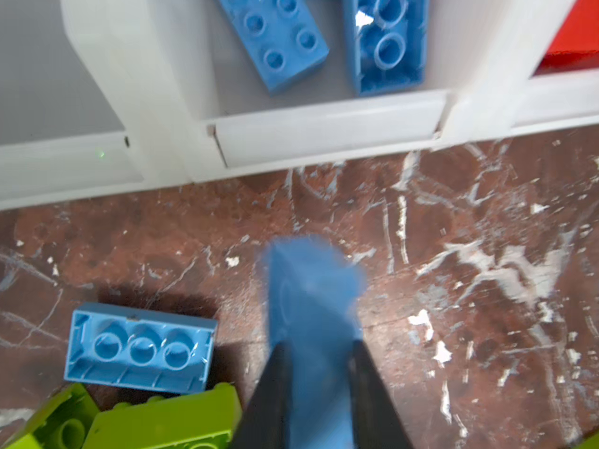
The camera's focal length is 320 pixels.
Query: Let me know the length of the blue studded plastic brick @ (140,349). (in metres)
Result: My estimate is 0.065 m.
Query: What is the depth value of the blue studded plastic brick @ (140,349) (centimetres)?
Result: I'd estimate 15.7 cm.
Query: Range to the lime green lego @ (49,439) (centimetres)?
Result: Roughly 13.7 cm from the viewpoint.
